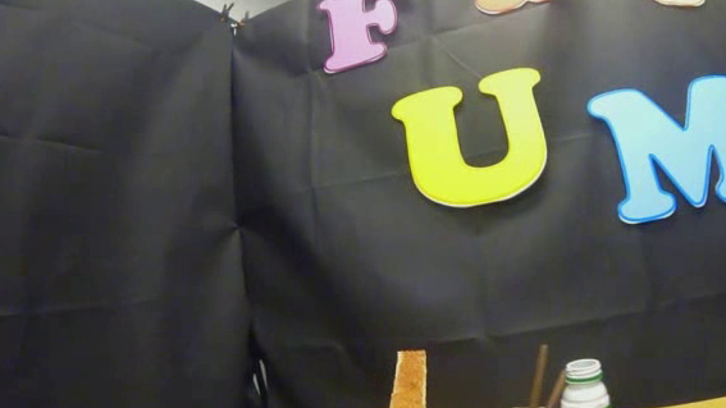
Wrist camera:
From the camera, how far is the surface at (191, 368)? Answer in a sentence.
Answer: In camera coordinates, the surface at (191, 368) has a depth of 76.0 centimetres.
depth check: the surface at (707, 316) vs the surface at (155, 311), which is farther
Answer in a sentence.
Answer: Of the surface at (707, 316) and the surface at (155, 311), the one sitting further away is the surface at (155, 311).
Let me check the distance from the surface at (220, 375) to the surface at (707, 316). Answer in a sentence.
Answer: The Euclidean distance from the surface at (220, 375) to the surface at (707, 316) measures 100.3 centimetres.
Straight-line distance, the surface at (155, 311) to the surface at (576, 169)? Answer in a sentence.
Answer: The Euclidean distance from the surface at (155, 311) to the surface at (576, 169) measures 87.5 centimetres.
How far back from the lens is the surface at (598, 326)? Answer in a sentence.
Answer: From where the picture was taken, the surface at (598, 326) is about 59.8 centimetres away.
